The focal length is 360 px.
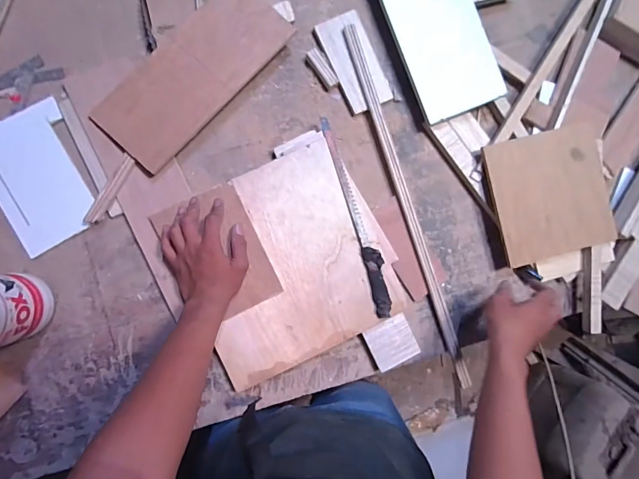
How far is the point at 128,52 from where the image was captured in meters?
0.55

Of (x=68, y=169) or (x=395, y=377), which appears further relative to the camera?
(x=395, y=377)

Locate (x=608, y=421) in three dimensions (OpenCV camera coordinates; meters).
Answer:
(0.845, 0.533, 1.045)

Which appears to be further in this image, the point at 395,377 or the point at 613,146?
the point at 395,377

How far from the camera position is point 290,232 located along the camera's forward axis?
55.8cm

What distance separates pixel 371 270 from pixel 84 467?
15.92 inches

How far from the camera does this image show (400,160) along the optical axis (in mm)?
606

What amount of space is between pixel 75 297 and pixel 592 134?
2.841ft

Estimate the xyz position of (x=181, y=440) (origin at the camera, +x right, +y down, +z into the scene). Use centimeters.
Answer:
(-13.1, 19.0, 33.7)

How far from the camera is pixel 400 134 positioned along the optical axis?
60.7 cm

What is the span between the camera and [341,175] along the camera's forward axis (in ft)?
1.84

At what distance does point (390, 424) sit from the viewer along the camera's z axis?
52.6cm

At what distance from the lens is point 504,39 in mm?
633

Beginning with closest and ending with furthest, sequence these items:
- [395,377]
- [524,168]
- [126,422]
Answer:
[126,422] < [524,168] < [395,377]

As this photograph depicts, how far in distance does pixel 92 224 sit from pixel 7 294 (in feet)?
0.46

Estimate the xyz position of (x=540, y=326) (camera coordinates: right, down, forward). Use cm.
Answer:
(31.0, 12.2, 50.0)

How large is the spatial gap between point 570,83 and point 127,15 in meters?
0.74

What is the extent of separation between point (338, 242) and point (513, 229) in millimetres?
289

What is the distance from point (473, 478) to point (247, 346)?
336 mm

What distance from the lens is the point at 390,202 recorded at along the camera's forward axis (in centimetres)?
59.7

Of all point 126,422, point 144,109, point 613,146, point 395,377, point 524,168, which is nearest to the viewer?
point 126,422

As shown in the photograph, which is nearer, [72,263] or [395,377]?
[72,263]

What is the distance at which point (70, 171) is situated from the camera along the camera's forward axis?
54.7 cm
